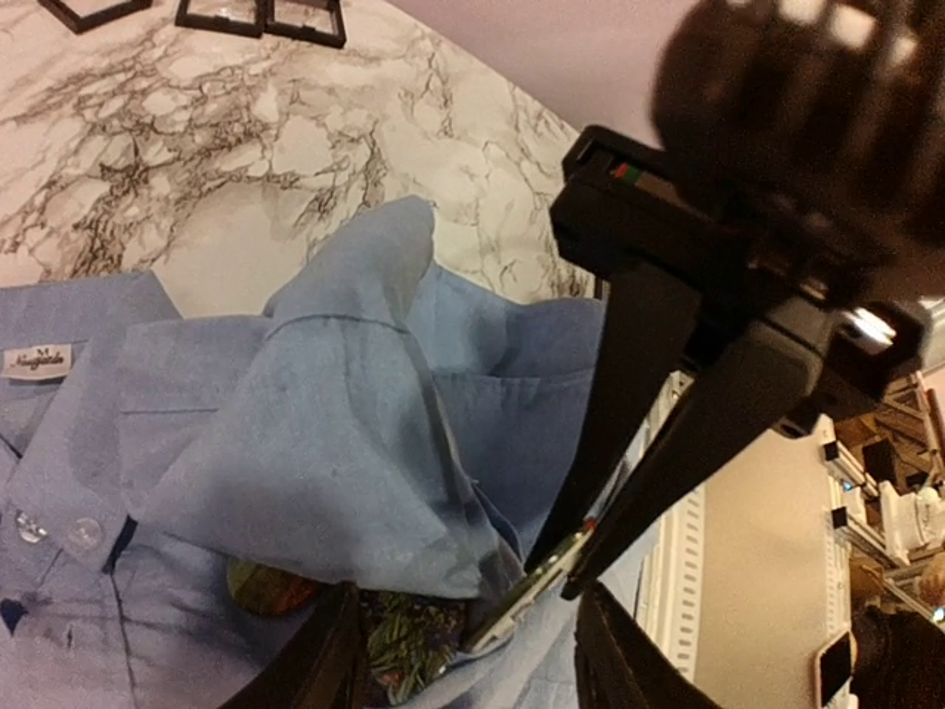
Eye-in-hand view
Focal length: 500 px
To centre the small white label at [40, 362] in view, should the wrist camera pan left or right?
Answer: left
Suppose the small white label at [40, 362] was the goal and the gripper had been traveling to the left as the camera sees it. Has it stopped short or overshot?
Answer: stopped short
